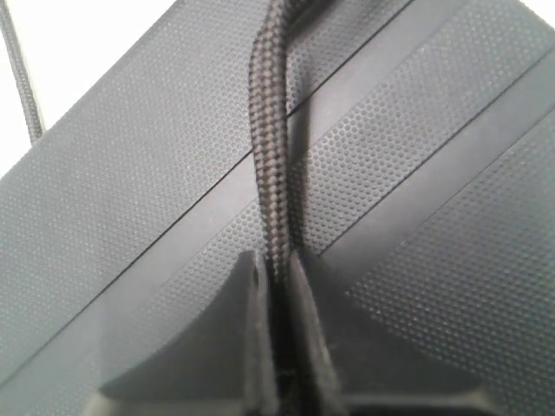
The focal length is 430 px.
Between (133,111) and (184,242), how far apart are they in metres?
0.047

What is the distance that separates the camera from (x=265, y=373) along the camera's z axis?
0.201ft

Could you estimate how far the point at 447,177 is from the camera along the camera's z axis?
113mm

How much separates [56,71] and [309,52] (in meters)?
0.147

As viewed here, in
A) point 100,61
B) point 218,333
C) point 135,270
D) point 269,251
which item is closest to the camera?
point 218,333

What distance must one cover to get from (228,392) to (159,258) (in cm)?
8.6

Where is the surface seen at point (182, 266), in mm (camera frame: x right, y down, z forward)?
(-29, 24, 131)

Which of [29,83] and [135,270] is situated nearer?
[135,270]

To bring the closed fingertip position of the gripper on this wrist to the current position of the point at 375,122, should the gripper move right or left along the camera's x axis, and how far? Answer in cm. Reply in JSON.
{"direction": "right", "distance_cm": 2.6}

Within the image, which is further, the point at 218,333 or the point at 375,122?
the point at 375,122

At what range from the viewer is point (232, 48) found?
0.133 metres

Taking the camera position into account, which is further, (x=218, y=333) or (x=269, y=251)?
(x=269, y=251)

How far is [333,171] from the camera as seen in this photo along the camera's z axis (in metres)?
0.121

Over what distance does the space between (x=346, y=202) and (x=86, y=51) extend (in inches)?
6.23

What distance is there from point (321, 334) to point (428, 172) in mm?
60

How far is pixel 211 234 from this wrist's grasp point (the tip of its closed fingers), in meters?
0.030

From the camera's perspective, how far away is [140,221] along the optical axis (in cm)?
13.7

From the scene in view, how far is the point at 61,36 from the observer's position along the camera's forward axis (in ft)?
0.697

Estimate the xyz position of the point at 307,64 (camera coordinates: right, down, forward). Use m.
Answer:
(0.009, -0.036, 0.125)

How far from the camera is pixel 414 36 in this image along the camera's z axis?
118 mm

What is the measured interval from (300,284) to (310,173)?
38 mm

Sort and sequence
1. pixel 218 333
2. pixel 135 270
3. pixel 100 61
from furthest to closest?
pixel 100 61 > pixel 135 270 > pixel 218 333

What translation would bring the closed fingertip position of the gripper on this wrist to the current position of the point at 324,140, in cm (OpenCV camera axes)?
(1.2, -4.6, 0.3)

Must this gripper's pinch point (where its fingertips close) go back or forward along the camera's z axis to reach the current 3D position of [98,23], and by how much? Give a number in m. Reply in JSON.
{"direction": "forward", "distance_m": 0.087}

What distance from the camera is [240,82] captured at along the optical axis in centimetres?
13.2

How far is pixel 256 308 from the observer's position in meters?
0.085

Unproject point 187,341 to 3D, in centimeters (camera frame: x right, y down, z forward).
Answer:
(-1.5, 2.6, 7.2)
